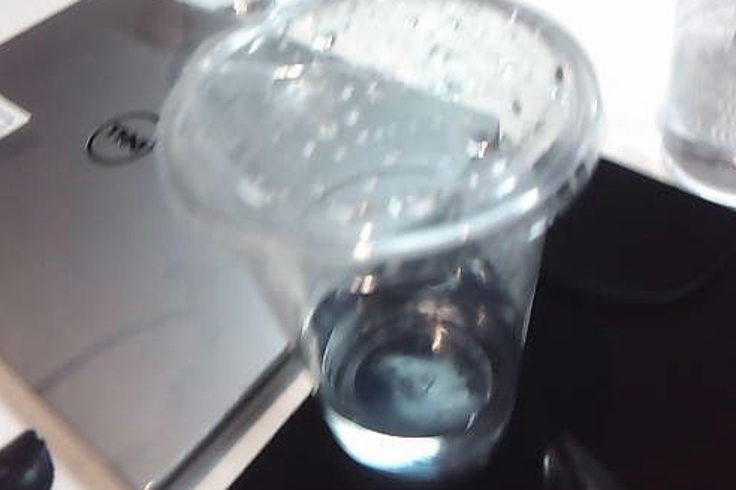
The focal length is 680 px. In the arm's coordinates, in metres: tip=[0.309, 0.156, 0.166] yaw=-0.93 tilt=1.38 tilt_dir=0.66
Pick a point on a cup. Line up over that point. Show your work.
Cup: at (388, 142)
Going straight down, the gripper lands: below the picture
Offset right in the picture ≈ 0.013 m
Offset up in the picture ≈ 0.063 m
Picture right, in the arm's axes = (cos(yaw), sin(yaw)) = (cos(-0.93), sin(-0.93)) = (0.598, -0.802)
Picture up, in the arm's axes = (-sin(yaw), cos(yaw)) = (0.802, 0.598)
Move = offset right * picture right + offset up * picture up = 0.013 * (0.598, -0.802) + 0.063 * (0.802, 0.598) = (0.058, 0.027) m
Goal = tip + move = (0.309, 0.156) + (0.058, 0.027) = (0.367, 0.183) m
Distance to move = sqrt(0.058^2 + 0.027^2) = 0.064 m
Lined up before moving (within 0.02 m)? 0.064 >= 0.02, so no
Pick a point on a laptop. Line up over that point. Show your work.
Laptop: at (54, 241)
Going straight down, the gripper lands: below the picture
Offset right in the picture ≈ -0.150 m
Offset up in the picture ≈ 0.168 m
Picture right, in the arm's axes = (cos(yaw), sin(yaw)) = (cos(-0.93), sin(-0.93)) = (0.598, -0.802)
Picture up, in the arm's axes = (-sin(yaw), cos(yaw)) = (0.802, 0.598)
Move = offset right * picture right + offset up * picture up = -0.150 * (0.598, -0.802) + 0.168 * (0.802, 0.598) = (0.045, 0.221) m
Goal = tip + move = (0.309, 0.156) + (0.045, 0.221) = (0.354, 0.377) m
Distance to move = sqrt(0.045^2 + 0.221^2) = 0.226 m
Lined up before moving (within 0.02 m)? 0.226 >= 0.02, so no
